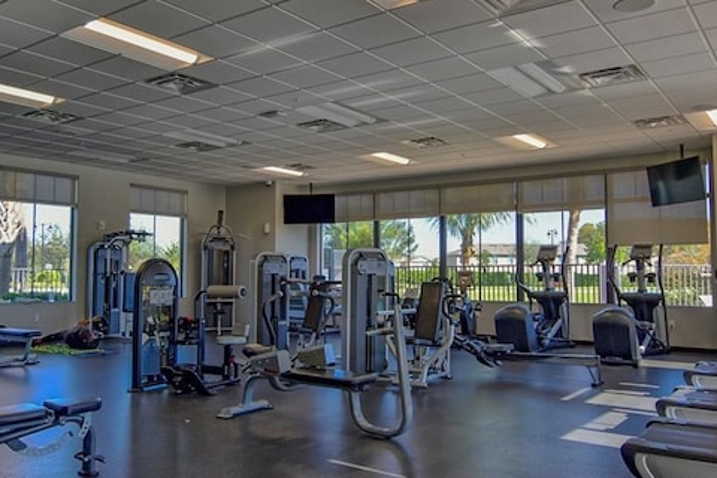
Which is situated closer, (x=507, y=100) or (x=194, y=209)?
(x=507, y=100)

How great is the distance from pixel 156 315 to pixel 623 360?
4739mm

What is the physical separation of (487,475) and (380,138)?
562 centimetres

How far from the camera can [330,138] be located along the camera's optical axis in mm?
8547

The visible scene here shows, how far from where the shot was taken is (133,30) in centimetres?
476

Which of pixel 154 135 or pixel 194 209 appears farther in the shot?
pixel 194 209

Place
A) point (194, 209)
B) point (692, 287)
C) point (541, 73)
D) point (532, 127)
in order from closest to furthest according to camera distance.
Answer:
point (541, 73), point (532, 127), point (692, 287), point (194, 209)

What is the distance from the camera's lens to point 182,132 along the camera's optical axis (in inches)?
319

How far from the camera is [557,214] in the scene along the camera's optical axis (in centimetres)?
1062

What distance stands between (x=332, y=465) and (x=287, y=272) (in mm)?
3580

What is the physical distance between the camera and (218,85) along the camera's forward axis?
614cm

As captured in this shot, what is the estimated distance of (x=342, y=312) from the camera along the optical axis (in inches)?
201

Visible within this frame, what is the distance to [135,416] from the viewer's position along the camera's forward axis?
16.4ft

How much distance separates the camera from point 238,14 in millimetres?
4447

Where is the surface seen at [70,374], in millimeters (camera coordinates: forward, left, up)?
(6984, 3274, -1539)

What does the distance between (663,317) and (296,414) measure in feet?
21.1

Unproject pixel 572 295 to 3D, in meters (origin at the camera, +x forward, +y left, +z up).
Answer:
(10.43, -3.45, -0.91)

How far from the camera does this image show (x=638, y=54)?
540cm

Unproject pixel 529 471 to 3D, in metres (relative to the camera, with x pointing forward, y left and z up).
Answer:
(3.77, -1.00, -1.37)

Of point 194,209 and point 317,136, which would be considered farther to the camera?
point 194,209

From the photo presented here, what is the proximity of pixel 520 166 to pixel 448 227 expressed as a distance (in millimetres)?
1765

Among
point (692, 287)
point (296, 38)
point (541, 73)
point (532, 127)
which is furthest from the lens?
point (692, 287)

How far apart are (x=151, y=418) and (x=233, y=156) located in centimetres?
558
